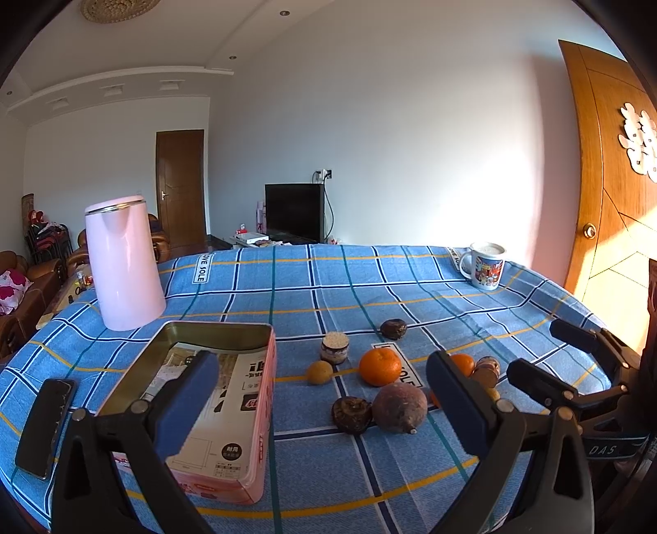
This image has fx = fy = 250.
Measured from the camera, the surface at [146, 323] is 35.3 centimetres away.
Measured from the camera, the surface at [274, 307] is 42.9 centimetres away.
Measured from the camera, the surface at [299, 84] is 177.0 centimetres away.
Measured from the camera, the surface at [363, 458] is 17.4 centimetres away.
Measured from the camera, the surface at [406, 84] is 112.9 centimetres away.
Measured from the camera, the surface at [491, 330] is 34.4 centimetres away.
